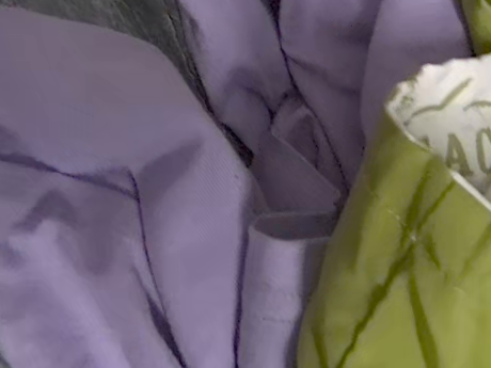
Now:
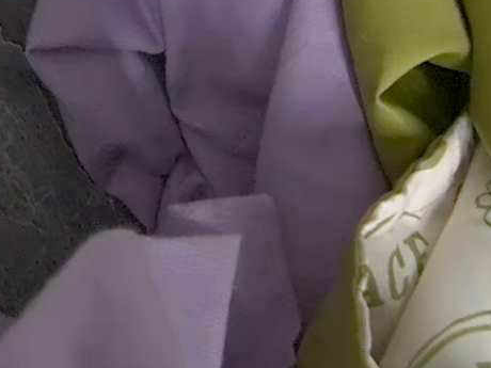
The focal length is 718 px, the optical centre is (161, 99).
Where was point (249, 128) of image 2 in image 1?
[354, 62]
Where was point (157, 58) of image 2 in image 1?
out of view
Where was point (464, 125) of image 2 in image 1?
out of view
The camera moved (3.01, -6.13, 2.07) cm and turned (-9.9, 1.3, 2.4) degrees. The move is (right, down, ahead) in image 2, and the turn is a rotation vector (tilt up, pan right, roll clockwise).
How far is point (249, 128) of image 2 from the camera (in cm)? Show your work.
Match in image 1: (354, 62)
Lens distortion: small
Without the rotation = (354, 62) rotated by (9.9, -1.3, -2.4) degrees = (337, -72)
Parallax in y = -72 - 128 = -200 px
Pixels from centre = -72 - 99 = -171 px
Depth = (focal length * move down - pixels from centre * move ahead) / parallax = (718 * (-6.13) - (-171) * 2.07) / (-200) = (-4401.34 - (-353.97)) / (-200) = -4047.37 / (-200) = 20.2 cm
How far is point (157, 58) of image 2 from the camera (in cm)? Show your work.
Match in image 1: out of view, so can't triangulate
Depth by eye ~ 20.9 cm
